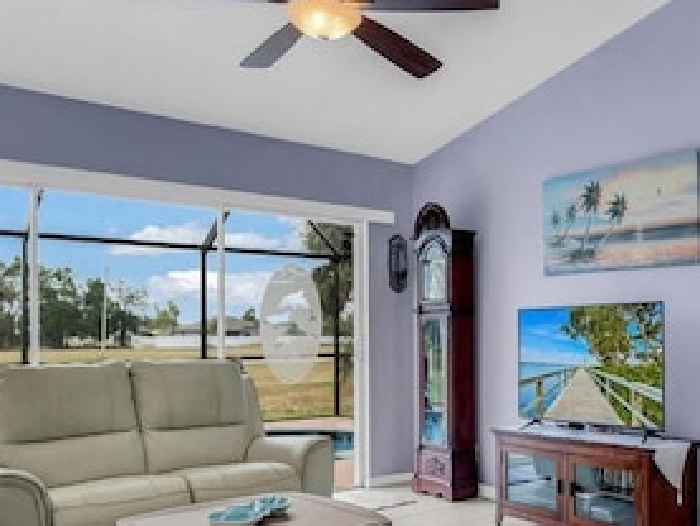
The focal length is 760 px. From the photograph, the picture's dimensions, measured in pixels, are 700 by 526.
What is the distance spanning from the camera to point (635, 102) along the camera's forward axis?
4348 millimetres

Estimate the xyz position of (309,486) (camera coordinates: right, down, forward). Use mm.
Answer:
(-199, 1205, 4030)

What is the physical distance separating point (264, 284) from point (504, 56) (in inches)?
90.6

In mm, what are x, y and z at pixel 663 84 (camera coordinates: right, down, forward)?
(1795, -1011, 4191)

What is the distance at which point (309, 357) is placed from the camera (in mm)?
5843

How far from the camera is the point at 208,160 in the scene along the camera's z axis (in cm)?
523

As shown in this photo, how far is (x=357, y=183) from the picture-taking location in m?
5.84

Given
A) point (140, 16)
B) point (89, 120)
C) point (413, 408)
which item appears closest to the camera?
point (140, 16)

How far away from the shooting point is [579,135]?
15.4 feet

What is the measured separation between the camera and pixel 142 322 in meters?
5.36

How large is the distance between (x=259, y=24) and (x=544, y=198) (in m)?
2.03

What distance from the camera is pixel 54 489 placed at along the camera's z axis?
11.9 feet

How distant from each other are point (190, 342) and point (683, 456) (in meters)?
3.29

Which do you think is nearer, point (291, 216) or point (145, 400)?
point (145, 400)

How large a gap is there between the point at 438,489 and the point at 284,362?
1.48 metres

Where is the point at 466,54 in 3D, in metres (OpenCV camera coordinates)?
(0.72, -1.23, 4.60)

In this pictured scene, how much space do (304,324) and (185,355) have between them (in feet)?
3.03

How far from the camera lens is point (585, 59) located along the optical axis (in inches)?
185

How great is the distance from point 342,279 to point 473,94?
173cm

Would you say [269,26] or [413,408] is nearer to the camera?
[269,26]

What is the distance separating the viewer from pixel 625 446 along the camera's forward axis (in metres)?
3.70

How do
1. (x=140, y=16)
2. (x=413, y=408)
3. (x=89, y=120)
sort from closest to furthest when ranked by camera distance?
(x=140, y=16)
(x=89, y=120)
(x=413, y=408)

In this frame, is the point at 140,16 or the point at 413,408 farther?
the point at 413,408
